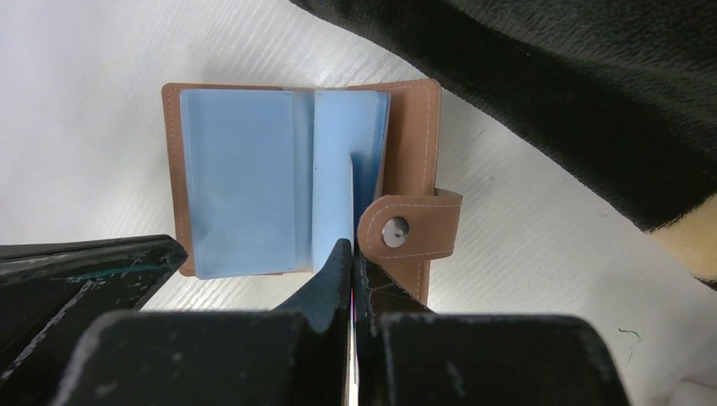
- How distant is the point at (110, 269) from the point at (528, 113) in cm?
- 18.3 centimeters.
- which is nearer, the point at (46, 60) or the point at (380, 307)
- The point at (380, 307).
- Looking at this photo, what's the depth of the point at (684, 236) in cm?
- 14.6 centimeters.
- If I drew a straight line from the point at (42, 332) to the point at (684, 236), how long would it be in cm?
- 25.1 centimeters.
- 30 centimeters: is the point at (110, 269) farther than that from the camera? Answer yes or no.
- No.
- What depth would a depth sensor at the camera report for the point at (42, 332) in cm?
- 13.4 centimeters.
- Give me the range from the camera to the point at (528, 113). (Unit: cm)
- 15.1 centimeters.
